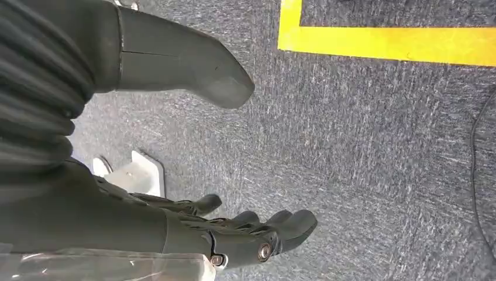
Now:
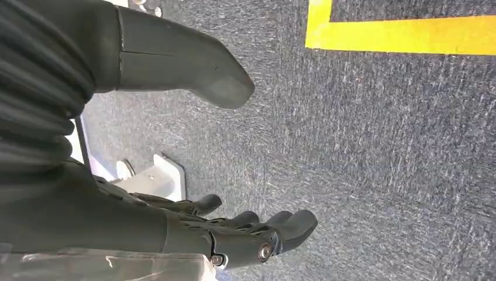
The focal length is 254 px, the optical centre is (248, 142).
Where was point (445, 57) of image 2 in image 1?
[399, 62]
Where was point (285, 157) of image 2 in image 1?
[260, 153]
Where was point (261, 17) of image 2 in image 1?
[236, 18]
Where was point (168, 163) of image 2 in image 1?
[146, 159]
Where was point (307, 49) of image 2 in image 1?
[280, 51]
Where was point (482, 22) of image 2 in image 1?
[427, 33]
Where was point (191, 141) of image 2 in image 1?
[169, 137]
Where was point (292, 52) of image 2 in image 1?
[265, 53]
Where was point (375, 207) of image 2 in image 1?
[341, 198]
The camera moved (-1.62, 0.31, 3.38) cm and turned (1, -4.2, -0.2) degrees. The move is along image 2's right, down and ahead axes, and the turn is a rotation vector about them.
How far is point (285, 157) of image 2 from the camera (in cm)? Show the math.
In image 1: (260, 153)
Lens distortion: small
Without the rotation = (260, 153) rotated by (-1, 4.2, 0.2) degrees = (279, 158)
Shift in x = 279 - 285 = -6 px, too small to triangulate
Depth: about 78.8 cm
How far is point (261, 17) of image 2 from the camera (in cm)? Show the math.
In image 1: (236, 18)
Lens distortion: small
Without the rotation = (236, 18) rotated by (-1, 4.2, 0.2) degrees = (255, 24)
Shift in y = 24 - 17 = 7 px, too small to triangulate
Depth: about 73.0 cm
